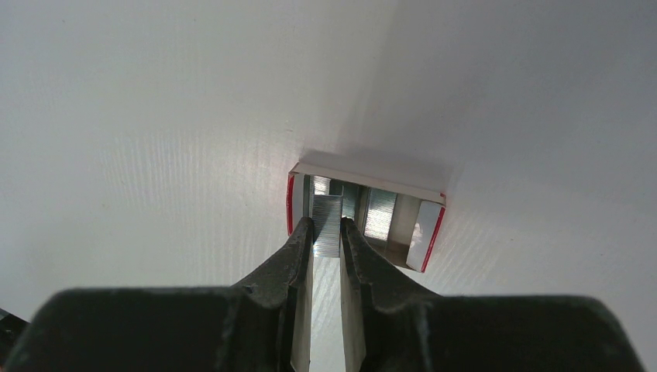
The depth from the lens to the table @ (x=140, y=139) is 180mm.
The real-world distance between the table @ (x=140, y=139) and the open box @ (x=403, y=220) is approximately 145mm.
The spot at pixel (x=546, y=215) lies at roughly 131mm from the camera.
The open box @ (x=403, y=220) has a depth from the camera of 147mm.
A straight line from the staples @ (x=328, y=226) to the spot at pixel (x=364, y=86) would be 60mm long.
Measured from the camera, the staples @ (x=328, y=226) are 144mm away.
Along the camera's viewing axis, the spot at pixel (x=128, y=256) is 240mm out.
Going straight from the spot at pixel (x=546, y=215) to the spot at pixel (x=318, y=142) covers 97mm.
